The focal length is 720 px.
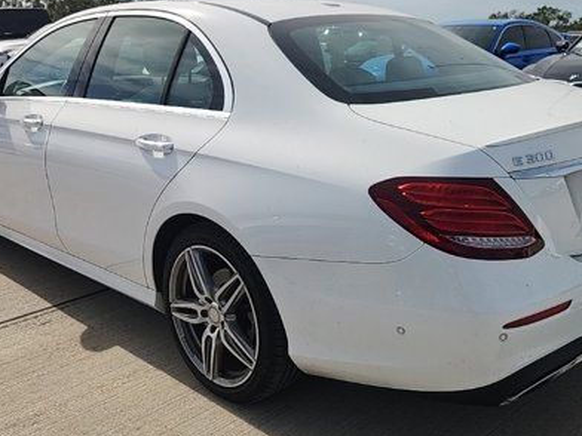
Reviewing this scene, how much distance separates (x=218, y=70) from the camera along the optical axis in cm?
290

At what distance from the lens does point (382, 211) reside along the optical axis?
218 cm

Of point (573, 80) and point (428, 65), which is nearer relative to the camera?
point (428, 65)

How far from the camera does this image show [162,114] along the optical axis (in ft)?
10.1

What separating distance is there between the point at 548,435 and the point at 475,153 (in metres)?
1.20

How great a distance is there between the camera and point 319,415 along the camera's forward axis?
289 cm

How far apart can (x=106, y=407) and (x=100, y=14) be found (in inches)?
76.6

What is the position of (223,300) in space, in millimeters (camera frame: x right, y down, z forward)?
(-262, 321, 2861)

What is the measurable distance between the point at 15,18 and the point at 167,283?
2153 cm

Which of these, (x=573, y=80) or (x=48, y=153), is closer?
(x=48, y=153)

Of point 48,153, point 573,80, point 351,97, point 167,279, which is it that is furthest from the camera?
point 573,80

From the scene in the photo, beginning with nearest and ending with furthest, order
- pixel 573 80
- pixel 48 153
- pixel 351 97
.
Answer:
pixel 351 97 → pixel 48 153 → pixel 573 80

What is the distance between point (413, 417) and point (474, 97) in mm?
1276

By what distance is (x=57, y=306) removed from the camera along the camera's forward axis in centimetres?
400

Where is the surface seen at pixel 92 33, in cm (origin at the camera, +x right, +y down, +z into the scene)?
(-99, -93, 369)

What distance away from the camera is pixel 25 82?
4108mm

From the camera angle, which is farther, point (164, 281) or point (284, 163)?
point (164, 281)

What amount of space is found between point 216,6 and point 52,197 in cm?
129

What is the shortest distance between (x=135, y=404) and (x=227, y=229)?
90 centimetres

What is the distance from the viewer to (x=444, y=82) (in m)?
2.87

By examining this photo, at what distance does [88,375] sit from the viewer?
3.26 metres

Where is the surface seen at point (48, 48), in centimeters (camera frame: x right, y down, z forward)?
(-133, -94, 406)

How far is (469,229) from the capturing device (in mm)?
2117
